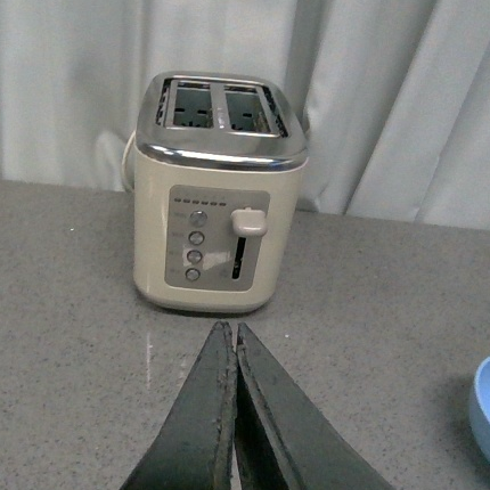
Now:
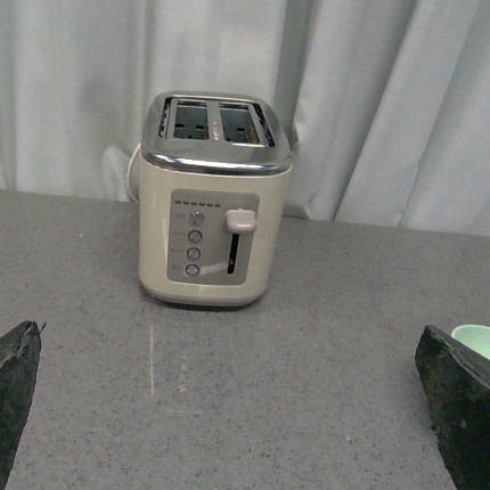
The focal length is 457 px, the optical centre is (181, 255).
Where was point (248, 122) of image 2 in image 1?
[257, 107]
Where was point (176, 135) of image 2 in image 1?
[175, 121]
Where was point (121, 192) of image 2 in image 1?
[116, 180]
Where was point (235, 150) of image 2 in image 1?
[242, 141]
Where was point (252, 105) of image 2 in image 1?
[261, 88]
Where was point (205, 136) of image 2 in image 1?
[209, 123]
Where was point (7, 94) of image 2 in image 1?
out of view
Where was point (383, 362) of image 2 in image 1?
[403, 378]
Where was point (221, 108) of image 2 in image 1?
[226, 91]
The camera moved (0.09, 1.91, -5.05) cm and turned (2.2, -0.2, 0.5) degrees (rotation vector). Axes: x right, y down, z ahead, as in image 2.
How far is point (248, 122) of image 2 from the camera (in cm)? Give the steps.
In image 1: (257, 107)
Lens distortion: small
Without the rotation = (257, 107) rotated by (-2.2, 0.2, -0.5) degrees = (257, 125)
Shift in x = 257 − 248 = 9 px, too small to triangulate
Depth ≈ 52.7 cm
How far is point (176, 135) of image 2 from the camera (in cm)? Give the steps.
In image 1: (175, 121)
Lens distortion: small
Without the rotation = (175, 121) rotated by (-2.2, 0.2, -0.5) degrees = (176, 140)
Shift in y = 140 − 135 = 5 px, too small to triangulate
Depth ≈ 48.7 cm
